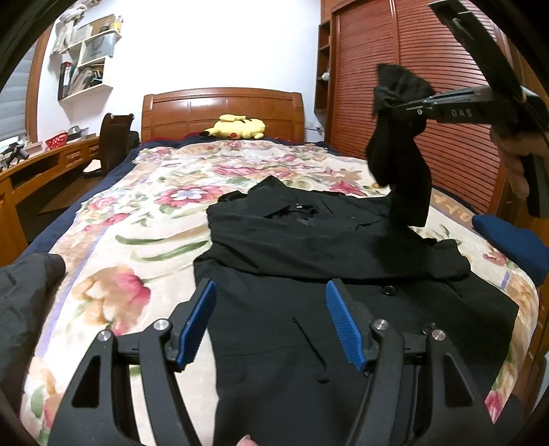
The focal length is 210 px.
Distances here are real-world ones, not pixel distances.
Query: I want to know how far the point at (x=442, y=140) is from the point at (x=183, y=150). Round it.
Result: 60 in
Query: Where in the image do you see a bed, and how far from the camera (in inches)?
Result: (x=136, y=212), 19 in
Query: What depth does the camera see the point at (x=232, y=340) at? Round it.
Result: 8 in
